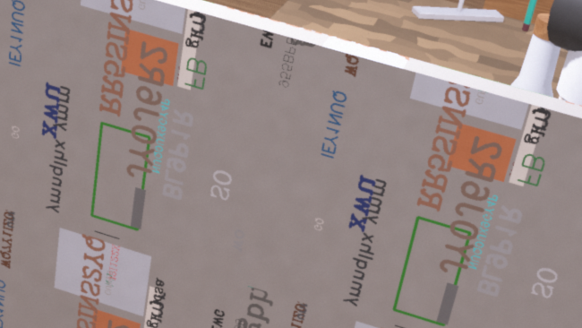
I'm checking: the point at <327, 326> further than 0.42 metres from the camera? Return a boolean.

True

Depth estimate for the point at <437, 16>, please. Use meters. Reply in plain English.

Relative to the camera, the point at <437, 16> sits at a depth of 1.96 metres.

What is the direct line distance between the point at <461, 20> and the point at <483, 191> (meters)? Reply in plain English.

The vector from the point at <461, 20> to the point at <483, 191> has a length of 1.27 metres.

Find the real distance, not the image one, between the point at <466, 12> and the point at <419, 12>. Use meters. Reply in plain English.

The direct distance between the point at <466, 12> and the point at <419, 12> works out to 0.09 metres.

